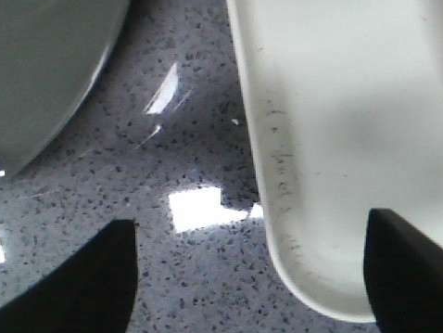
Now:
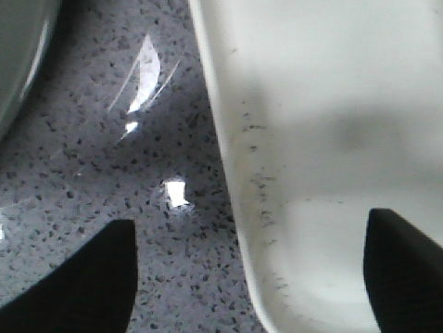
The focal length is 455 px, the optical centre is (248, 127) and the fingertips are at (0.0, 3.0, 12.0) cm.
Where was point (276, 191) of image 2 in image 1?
[292, 165]
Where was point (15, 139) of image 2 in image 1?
[76, 122]
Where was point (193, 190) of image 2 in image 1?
[222, 166]
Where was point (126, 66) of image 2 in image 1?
[171, 62]
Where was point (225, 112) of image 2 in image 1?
[252, 100]
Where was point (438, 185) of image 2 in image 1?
[429, 165]
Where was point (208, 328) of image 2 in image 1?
[230, 286]
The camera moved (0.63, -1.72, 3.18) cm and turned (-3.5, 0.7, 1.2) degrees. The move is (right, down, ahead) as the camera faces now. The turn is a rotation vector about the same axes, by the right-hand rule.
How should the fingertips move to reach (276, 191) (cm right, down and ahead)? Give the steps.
In image 1: (292, 165)
Lens distortion: small
Without the rotation = (292, 165) rotated by (3.5, -0.7, -1.2) degrees = (287, 136)
Shift in y = 136 - 191 = -55 px
Pixels from centre = 136 - 127 = 9 px
Depth = (focal length * move down - pixels from centre * move ahead) / shift = (455 * (-1.72) - 9 * 3.18) / (-55) = (-782.6 - 28.62) / (-55) = -811.22 / (-55) = 14.7 cm
Right of the camera = (x - centre x) * depth / focal length = (276 - 248) * 14.7 / 455 = 0.9 cm
Down from the camera = (y - centre y) * depth / focal length = (191 - 127) * 14.7 / 455 = 2.1 cm
From the fingertips = (right, down, depth) - fingertips = (0.9, 2.1, 14.7) - (0.0, 3.0, 12.0) = (0.9, -0.9, 2.7) cm
Between the fingers? no
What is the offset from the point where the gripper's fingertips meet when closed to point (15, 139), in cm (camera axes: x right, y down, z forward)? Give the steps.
In image 1: (76, 122)
Lens distortion: small
Without the rotation = (76, 122) rotated by (3.5, -0.7, -1.2) degrees = (69, 98)
Shift in x = 69 - 15 = 54 px
Pixels from centre = 69 - 248 = -179 px
Depth = (focal length * move right - pixels from centre * move ahead) / shift = (455 * 0.63 - (-179) * 3.18) / 54 = (286.65 - (-569.22)) / 54 = 855.87 / 54 = 15.8 cm
Right of the camera = (x - centre x) * depth / focal length = (15 - 248) * 15.8 / 455 = -8.1 cm
Down from the camera = (y - centre y) * depth / focal length = (139 - 127) * 15.8 / 455 = 0.4 cm
From the fingertips = (right, down, depth) - fingertips = (-8.1, 0.4, 15.8) - (0.0, 3.0, 12.0) = (-8.1, -2.6, 3.8) cm
Between the fingers? no
